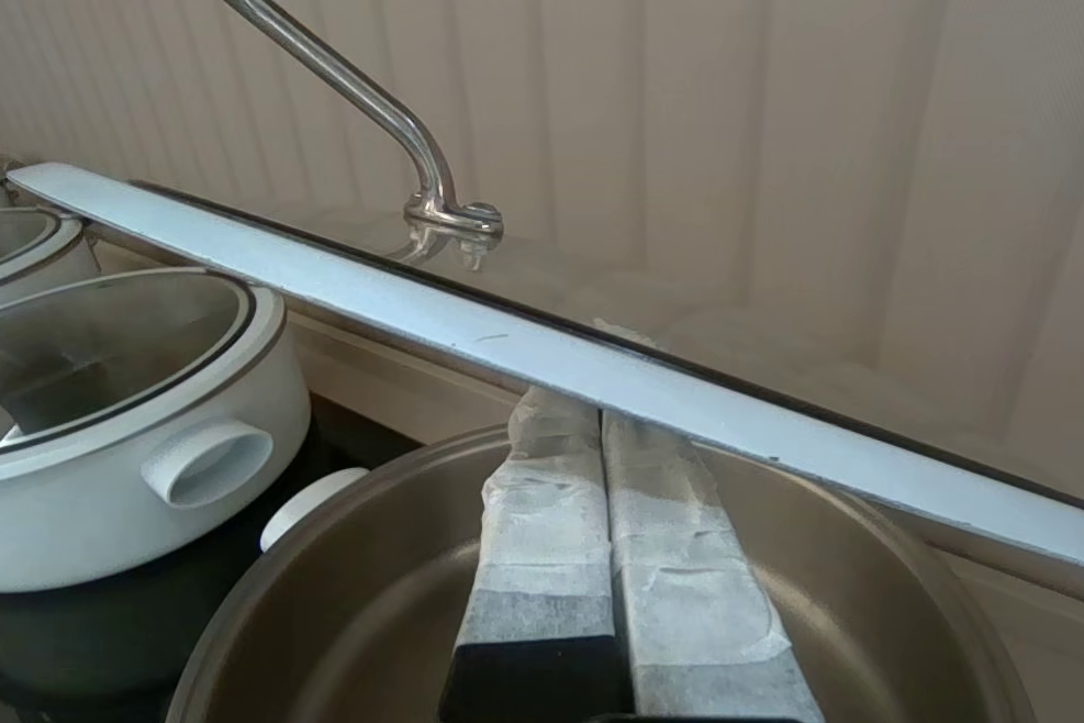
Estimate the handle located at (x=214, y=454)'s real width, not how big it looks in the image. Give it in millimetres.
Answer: Maybe 52 mm.
